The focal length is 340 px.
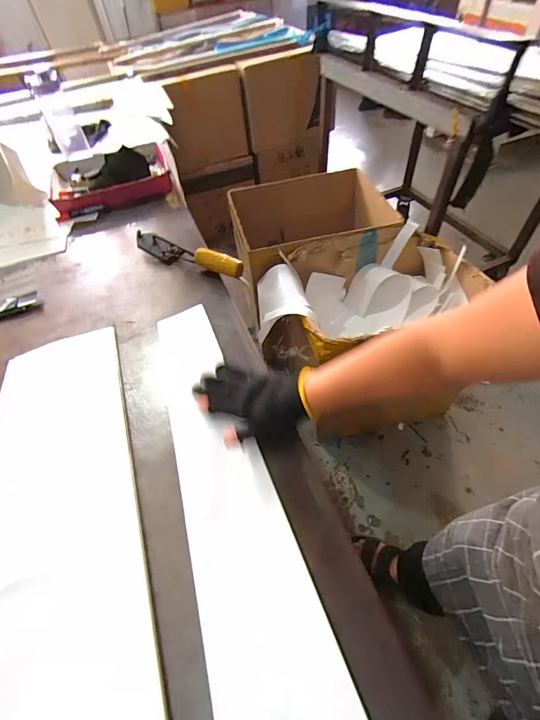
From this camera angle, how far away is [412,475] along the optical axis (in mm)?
1169

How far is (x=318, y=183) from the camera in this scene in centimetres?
132.2

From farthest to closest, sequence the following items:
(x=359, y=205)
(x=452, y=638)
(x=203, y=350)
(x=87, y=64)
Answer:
(x=87, y=64)
(x=359, y=205)
(x=452, y=638)
(x=203, y=350)

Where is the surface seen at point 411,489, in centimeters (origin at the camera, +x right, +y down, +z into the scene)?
(46.9, 43.1, 114.4)

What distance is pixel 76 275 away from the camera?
0.745 meters

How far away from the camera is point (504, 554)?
428mm

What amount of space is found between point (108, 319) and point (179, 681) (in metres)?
0.547

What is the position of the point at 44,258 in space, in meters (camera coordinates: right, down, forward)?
(-0.519, -0.234, 0.791)

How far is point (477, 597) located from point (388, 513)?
0.674 meters

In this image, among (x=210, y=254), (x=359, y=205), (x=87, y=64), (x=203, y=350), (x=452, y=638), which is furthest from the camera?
(x=87, y=64)

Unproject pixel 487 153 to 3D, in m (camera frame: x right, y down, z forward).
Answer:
(0.583, -0.553, 0.920)

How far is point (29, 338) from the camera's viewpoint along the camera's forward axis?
2.086 feet

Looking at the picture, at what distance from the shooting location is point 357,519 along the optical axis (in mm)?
1092

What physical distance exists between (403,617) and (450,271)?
103.7 cm

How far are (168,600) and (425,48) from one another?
1.460 metres

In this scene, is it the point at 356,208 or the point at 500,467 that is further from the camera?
the point at 356,208

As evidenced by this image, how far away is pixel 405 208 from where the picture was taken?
6.214 ft

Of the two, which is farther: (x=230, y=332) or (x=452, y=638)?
(x=452, y=638)

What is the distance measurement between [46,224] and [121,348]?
0.534 m

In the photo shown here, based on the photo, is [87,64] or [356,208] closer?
[356,208]

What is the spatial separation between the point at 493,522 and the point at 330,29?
1767mm

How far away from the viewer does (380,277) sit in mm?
1134

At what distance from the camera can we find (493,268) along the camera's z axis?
150.0 cm
